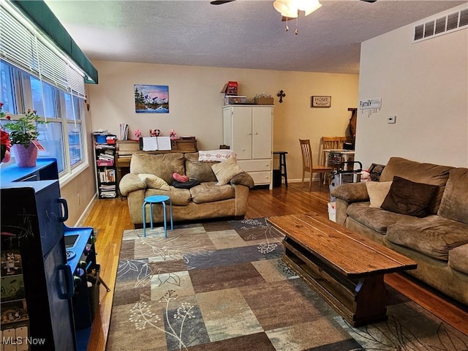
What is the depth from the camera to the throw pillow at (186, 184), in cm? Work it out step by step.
Edge pixels: (172, 185), (200, 182)
Physical size across the view ≈ 38.8 cm
Apparent size = √((200 − 172)² + (185 − 182)²) = 28 px
Focal length ≈ 300 px
Distance from the camera = focal length × physical size ÷ apparent size = 300 × 38.8 ÷ 28 = 415.7 cm
